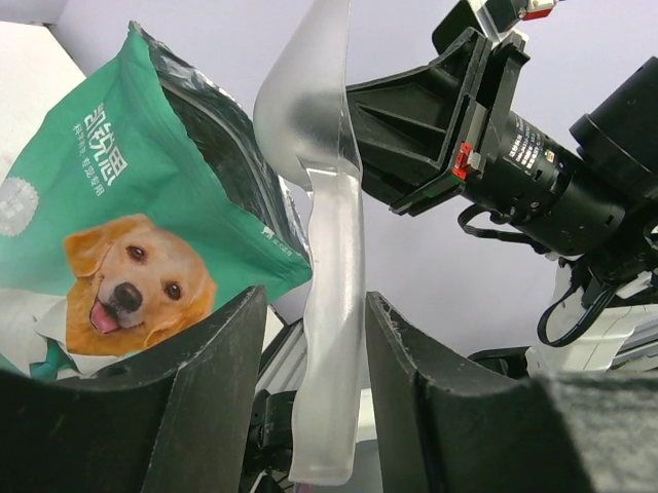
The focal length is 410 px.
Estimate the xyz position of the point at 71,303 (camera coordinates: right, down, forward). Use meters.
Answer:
(-0.190, 0.039, 0.298)

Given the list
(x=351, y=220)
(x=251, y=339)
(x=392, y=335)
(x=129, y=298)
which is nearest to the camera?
(x=392, y=335)

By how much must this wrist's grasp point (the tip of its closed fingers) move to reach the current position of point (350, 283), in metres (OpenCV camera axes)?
(0.014, -0.005, 0.002)

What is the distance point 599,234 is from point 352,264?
0.182 metres

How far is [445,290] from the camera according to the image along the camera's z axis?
2.371 ft

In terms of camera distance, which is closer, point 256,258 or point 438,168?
point 438,168

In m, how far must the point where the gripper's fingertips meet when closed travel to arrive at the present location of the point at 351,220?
0.034

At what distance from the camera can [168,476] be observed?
7.0 centimetres

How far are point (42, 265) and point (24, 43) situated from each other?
0.602m

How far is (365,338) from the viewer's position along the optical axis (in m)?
0.149

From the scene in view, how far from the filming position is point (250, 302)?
130 mm

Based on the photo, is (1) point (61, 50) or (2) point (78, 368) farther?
(1) point (61, 50)

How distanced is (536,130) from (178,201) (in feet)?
0.725

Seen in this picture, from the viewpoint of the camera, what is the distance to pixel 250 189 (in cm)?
29.7

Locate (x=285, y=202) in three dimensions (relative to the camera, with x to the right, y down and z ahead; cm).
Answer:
(-2.9, -3.4, 28.6)

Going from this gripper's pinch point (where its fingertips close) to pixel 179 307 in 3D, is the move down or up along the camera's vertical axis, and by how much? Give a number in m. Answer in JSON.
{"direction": "down", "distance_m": 0.024}

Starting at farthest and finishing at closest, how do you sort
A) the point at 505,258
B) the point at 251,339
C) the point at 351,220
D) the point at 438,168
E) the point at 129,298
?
the point at 505,258, the point at 129,298, the point at 438,168, the point at 351,220, the point at 251,339

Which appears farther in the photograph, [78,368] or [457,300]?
[457,300]

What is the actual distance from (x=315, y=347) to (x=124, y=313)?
0.683ft

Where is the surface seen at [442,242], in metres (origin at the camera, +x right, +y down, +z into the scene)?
(0.198, -0.014, 0.691)

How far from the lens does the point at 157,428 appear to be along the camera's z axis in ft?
0.203

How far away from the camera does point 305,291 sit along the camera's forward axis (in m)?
0.812

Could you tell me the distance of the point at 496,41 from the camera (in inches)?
10.06

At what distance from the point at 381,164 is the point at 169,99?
15.3 cm

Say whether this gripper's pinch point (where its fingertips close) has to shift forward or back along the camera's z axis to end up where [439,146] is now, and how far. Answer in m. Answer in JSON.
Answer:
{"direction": "forward", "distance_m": 0.059}

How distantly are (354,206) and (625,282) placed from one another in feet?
0.696

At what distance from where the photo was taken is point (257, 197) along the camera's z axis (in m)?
0.294
